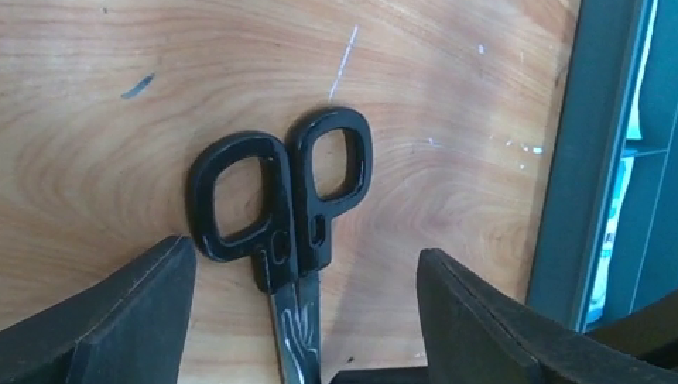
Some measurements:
farthest of point (x=269, y=304) and point (x=375, y=236):
point (x=375, y=236)
farthest of point (x=76, y=235) and point (x=572, y=220):
point (x=572, y=220)
farthest of point (x=527, y=243) and point (x=47, y=175):
point (x=527, y=243)
point (x=431, y=268) depth from viewpoint (millimetres):
127
distance between point (x=572, y=220) and point (x=47, y=175) (millimetres):
228
